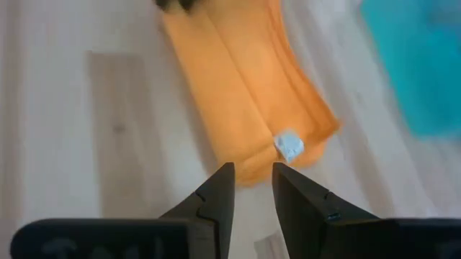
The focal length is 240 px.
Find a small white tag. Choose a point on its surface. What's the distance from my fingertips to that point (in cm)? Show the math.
Where the fingertips would meet: at (253, 170), depth ≈ 10.9 cm
Small white tag: at (288, 146), depth ≈ 18.7 cm
Forward = object depth − fingertip depth = 18.7 − 10.9 = 7.8 cm
Right of the fingertips ≈ 3.5 cm
Down from the fingertips ≈ -0.6 cm
Distance = √(forward² + right² + down²) = √(7.8² + 3.5² + (-0.6)²) = 8.6 cm
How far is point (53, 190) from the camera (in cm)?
12.3
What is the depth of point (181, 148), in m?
0.16
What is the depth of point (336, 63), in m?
0.28
